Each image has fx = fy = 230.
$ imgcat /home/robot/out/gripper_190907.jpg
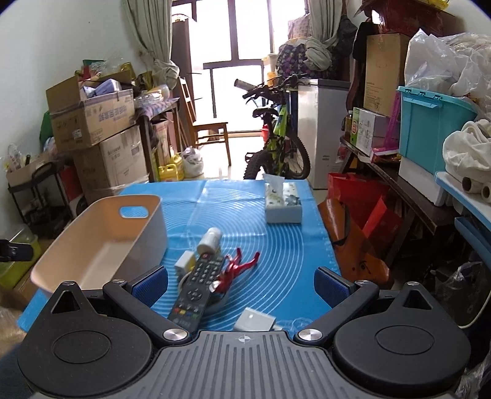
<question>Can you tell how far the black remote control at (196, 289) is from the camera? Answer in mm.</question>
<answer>355</answer>
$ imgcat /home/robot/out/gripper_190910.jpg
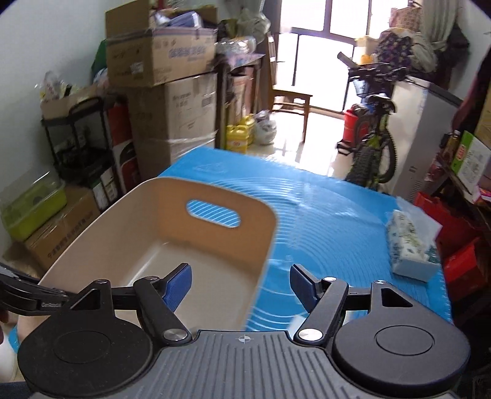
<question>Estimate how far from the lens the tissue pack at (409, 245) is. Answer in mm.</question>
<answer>325</answer>
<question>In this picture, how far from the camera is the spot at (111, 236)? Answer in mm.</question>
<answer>270</answer>
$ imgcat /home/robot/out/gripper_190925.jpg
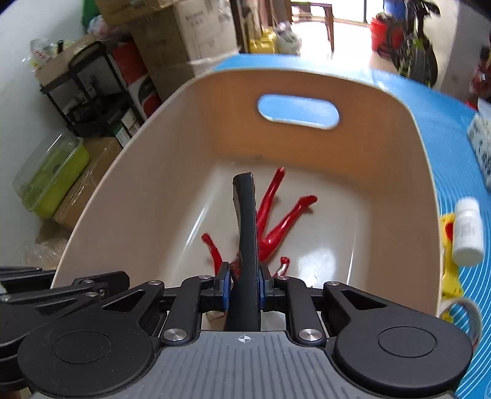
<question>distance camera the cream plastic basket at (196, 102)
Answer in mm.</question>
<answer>201</answer>
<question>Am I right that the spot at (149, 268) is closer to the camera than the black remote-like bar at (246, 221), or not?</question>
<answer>No</answer>
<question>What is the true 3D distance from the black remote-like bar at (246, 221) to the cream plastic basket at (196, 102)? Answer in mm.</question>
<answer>137</answer>
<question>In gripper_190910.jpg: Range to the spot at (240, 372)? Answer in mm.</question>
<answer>44</answer>
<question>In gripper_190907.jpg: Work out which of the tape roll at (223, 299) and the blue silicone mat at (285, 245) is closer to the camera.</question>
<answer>tape roll</answer>
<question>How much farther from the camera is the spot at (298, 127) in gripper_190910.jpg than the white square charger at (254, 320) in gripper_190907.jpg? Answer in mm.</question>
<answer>1881</answer>
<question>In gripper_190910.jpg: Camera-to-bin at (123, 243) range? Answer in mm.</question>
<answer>294</answer>
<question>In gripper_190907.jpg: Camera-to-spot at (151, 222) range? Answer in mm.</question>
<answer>406</answer>
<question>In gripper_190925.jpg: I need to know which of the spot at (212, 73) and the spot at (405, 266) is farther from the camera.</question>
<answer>spot at (212, 73)</answer>
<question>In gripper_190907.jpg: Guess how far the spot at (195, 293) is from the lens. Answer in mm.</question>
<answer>349</answer>
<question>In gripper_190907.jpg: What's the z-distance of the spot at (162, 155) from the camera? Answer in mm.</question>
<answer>1766</answer>
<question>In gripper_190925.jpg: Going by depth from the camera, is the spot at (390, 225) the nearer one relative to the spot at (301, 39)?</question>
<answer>Yes</answer>
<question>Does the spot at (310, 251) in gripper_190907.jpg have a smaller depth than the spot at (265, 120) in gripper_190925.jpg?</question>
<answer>No</answer>
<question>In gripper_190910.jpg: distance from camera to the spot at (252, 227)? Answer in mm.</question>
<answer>306</answer>
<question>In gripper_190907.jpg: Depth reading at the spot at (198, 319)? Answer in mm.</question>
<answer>312</answer>
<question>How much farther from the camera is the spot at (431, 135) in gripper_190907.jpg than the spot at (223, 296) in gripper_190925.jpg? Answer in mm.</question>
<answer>438</answer>
